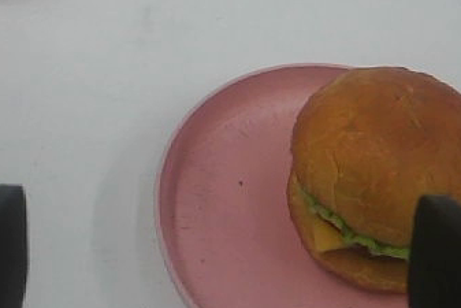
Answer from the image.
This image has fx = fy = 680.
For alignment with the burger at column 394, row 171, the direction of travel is right.
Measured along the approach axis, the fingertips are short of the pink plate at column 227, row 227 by 0.225 m.
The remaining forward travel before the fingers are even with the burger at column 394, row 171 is 0.158 m.
